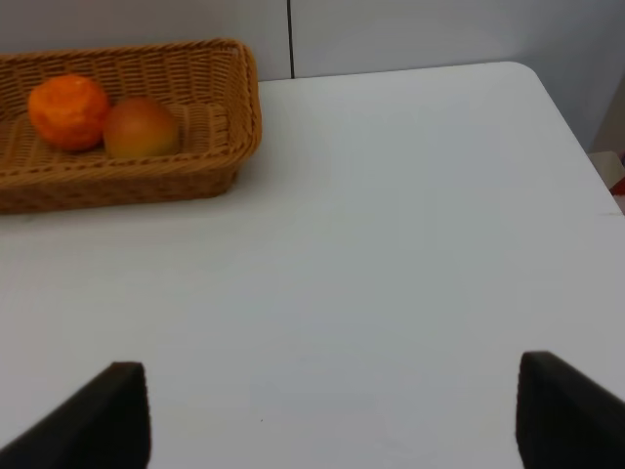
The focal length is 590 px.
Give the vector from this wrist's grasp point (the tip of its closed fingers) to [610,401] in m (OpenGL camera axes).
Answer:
(0.043, 0.005, 0.025)

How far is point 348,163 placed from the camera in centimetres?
58.4

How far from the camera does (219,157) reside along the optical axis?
492mm

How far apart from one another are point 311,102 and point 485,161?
20.3cm

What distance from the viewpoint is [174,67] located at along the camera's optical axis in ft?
2.033

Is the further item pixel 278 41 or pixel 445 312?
pixel 278 41

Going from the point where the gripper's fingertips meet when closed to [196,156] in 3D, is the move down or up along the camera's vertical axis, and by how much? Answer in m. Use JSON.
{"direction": "up", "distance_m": 0.099}

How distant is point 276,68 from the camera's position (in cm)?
67.6

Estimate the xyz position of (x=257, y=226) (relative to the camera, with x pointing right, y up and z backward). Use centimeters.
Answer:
(-4.9, 1.1, -52.8)

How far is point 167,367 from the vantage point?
1.415ft

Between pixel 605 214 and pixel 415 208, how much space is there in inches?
6.55

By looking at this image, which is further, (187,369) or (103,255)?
(103,255)

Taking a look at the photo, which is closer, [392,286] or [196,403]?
[196,403]

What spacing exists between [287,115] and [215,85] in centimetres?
8.3

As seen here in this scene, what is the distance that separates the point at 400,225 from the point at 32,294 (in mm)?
313

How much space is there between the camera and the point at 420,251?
1.647ft

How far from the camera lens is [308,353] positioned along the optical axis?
43.6cm

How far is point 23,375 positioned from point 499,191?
426 mm

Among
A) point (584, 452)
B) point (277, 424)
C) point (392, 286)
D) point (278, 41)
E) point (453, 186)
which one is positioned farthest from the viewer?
point (278, 41)

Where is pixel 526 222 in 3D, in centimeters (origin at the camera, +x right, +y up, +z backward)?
(18.9, 1.4, -52.3)

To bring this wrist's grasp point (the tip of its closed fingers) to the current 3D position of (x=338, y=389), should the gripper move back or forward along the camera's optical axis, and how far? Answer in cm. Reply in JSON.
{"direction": "forward", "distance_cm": 29.6}

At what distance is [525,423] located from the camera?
0.114 m

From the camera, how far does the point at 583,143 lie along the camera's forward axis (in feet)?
2.661

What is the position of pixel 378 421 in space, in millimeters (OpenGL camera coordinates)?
(45, -123, -399)

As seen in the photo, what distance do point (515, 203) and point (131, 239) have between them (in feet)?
1.134

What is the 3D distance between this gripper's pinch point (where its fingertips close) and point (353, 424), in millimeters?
295

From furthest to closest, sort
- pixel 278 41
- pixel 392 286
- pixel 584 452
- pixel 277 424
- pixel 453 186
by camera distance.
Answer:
pixel 278 41, pixel 453 186, pixel 392 286, pixel 277 424, pixel 584 452
